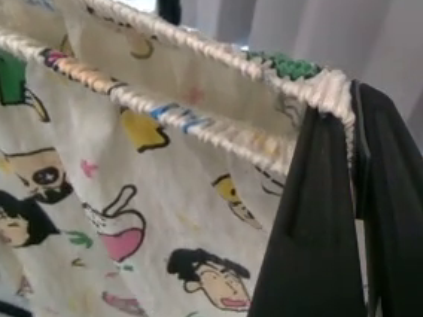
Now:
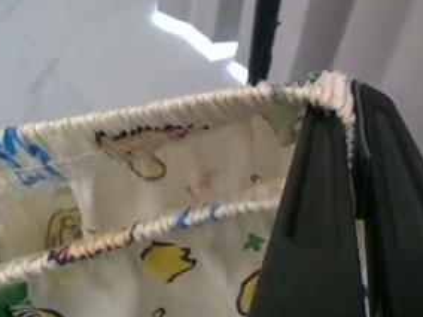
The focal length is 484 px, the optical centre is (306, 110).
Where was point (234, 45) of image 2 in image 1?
out of view
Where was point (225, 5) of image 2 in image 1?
out of view
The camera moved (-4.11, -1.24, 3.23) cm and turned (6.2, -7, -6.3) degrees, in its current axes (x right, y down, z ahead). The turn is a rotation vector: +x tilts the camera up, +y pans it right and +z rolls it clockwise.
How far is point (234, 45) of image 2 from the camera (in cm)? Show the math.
Same point in image 1: out of view, so can't triangulate
Depth ≈ 165.0 cm
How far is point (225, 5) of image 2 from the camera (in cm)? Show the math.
Same point in image 1: out of view, so can't triangulate
Depth ≈ 155.9 cm
